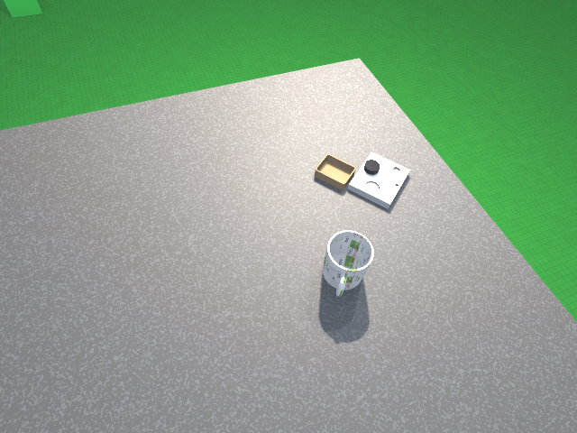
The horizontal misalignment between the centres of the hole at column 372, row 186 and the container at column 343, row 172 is 3 inches.
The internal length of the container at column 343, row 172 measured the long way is 3 inches.
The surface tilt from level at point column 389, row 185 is 0°.
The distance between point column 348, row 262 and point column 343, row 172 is 9 inches.
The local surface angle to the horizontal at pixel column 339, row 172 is 1°.
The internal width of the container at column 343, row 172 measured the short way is 2 inches.
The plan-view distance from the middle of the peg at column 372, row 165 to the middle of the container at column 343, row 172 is 3 inches.
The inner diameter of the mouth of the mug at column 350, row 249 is 3 inches.
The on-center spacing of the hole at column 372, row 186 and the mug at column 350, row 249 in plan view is 8 inches.
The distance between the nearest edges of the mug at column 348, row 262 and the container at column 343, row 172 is 6 inches.
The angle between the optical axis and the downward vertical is 35°.
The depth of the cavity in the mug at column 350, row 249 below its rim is 3 inches.
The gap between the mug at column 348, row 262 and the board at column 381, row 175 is 6 inches.
